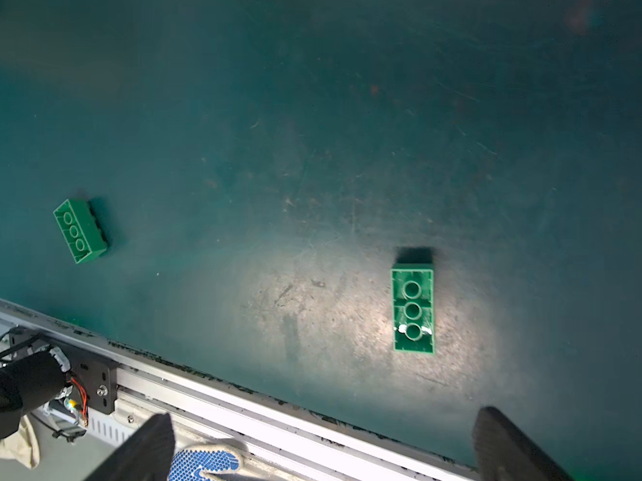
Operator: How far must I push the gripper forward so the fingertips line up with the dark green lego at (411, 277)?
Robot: Around 156 millimeters
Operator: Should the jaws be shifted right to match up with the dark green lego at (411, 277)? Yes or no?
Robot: Yes
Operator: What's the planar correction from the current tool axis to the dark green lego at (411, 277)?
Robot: Right: 82 millimeters, down: 50 millimeters
